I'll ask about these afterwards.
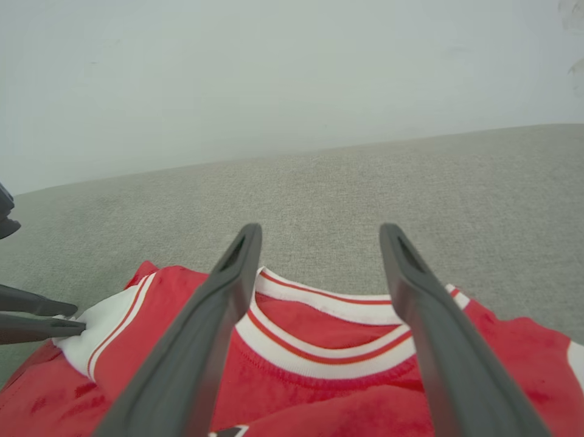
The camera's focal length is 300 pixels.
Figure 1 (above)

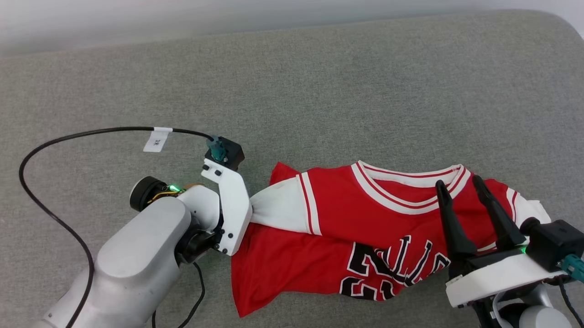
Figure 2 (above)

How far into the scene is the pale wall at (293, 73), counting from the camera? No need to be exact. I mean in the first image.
20 inches
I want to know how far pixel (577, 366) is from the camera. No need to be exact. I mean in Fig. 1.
5 inches
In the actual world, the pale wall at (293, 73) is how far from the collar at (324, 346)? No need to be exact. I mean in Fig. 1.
19 inches
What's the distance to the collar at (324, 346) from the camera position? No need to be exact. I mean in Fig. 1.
7 inches
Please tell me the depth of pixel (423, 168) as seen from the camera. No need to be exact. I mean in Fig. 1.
13 inches
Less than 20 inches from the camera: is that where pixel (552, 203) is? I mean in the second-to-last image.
yes
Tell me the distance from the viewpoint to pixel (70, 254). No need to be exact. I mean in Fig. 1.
13 inches
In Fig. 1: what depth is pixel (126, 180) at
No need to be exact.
19 inches
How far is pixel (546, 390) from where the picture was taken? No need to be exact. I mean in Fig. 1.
5 inches
